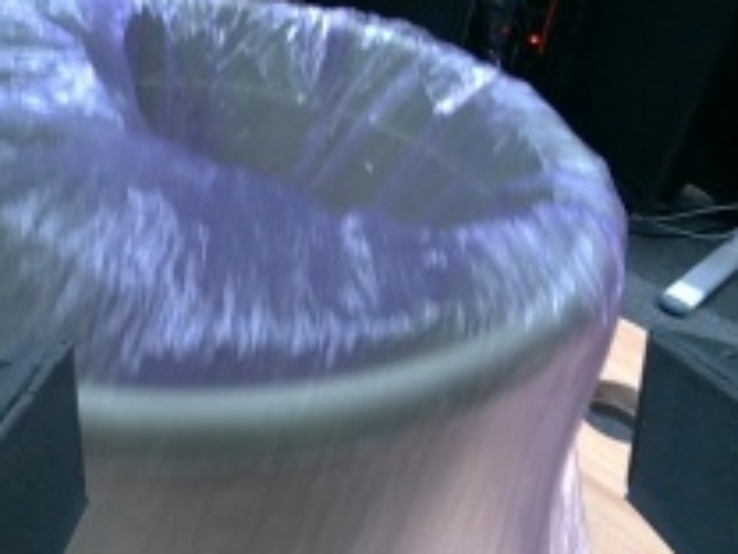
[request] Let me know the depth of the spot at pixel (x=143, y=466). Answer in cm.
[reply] 10.9
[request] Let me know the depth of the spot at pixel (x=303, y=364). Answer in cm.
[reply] 13.2
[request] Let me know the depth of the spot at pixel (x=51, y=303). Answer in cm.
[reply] 12.6
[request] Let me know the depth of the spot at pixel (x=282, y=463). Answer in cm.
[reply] 12.7
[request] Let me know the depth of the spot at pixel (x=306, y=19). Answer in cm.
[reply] 28.1
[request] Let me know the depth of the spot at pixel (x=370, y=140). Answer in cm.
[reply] 27.6
